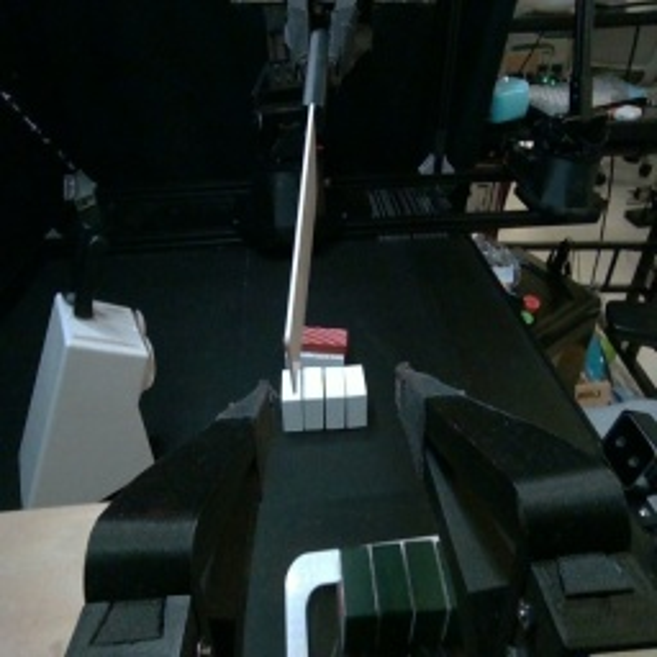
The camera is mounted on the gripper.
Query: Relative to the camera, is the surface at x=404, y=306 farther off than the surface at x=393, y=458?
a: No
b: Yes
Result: b
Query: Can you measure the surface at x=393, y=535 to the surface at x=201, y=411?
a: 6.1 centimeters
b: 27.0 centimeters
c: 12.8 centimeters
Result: b
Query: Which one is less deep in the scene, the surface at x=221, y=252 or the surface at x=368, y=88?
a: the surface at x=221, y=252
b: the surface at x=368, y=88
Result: a
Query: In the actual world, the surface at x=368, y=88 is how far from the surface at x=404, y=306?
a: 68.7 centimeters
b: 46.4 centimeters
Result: b
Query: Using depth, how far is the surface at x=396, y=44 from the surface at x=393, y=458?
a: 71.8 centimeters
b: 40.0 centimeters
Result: a
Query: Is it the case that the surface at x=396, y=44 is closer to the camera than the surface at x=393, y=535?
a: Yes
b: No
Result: b
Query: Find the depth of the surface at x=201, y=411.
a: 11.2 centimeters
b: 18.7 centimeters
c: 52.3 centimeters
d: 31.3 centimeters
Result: c
